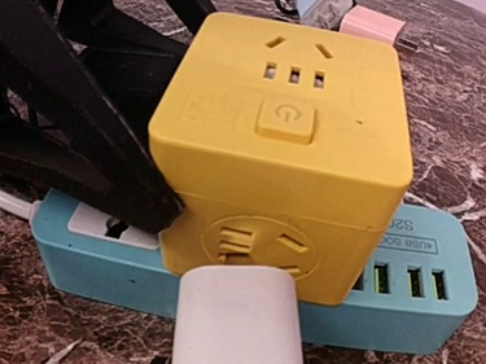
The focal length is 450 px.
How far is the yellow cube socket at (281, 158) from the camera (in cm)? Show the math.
Actual size ≈ 5.6 cm
Edges: (150, 130), (408, 185)
Size in the image = √((408 − 150)² + (185 − 130)²) = 264 px
Depth = focal length × actual size / size in the image = 450 × 5.6 / 264 = 9.5 cm
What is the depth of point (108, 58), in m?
0.149
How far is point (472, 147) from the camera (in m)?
0.249
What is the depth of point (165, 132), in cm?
9.3
